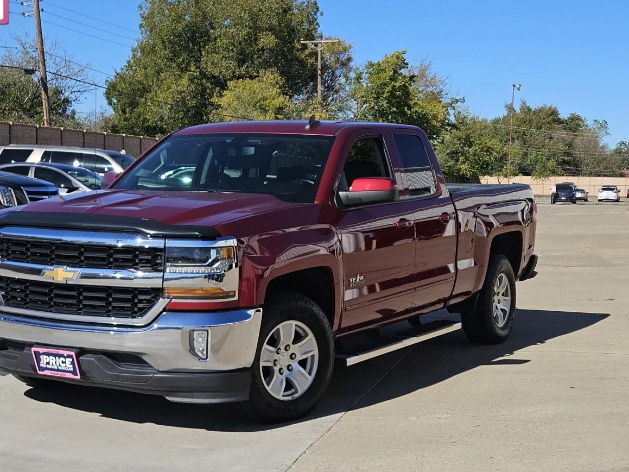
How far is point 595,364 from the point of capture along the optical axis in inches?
330

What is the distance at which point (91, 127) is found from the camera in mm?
75349

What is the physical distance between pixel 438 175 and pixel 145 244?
11.4 ft

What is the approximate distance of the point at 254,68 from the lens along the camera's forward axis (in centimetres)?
7088

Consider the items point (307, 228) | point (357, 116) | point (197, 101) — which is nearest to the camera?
point (307, 228)

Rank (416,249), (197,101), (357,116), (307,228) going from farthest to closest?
(197,101), (357,116), (416,249), (307,228)

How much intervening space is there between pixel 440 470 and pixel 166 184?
311cm

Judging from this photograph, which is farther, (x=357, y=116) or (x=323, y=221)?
(x=357, y=116)

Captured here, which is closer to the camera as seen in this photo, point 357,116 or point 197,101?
point 357,116

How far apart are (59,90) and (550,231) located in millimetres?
49157

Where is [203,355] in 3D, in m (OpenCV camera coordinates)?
(-0.65, 0.70, 5.71)

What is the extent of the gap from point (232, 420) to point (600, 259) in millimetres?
13728

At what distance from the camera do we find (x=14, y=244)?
20.2ft

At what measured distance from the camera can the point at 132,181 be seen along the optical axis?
7478 millimetres

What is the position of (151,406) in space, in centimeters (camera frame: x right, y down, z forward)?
(-113, 118, 671)

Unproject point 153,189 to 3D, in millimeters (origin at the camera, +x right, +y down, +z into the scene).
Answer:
(-1192, -347, 7223)

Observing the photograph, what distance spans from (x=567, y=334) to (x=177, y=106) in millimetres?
61779

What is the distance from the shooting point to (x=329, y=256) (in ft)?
21.7

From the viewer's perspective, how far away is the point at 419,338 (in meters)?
7.69

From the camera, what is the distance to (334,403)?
6.94 meters

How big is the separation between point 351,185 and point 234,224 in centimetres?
137

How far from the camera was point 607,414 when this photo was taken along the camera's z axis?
6.62 meters

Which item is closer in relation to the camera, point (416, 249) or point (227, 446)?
point (227, 446)
